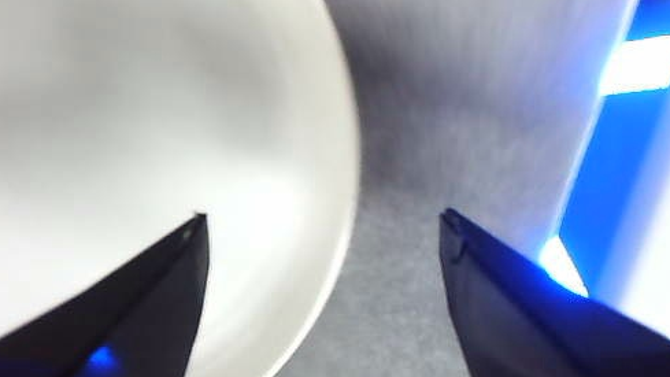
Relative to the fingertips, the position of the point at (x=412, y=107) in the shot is higher.
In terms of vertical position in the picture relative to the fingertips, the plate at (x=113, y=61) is further up.
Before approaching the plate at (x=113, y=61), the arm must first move 7.5 centimetres to the left and 1.0 centimetres up.
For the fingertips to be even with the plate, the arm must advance 9.6 centimetres.
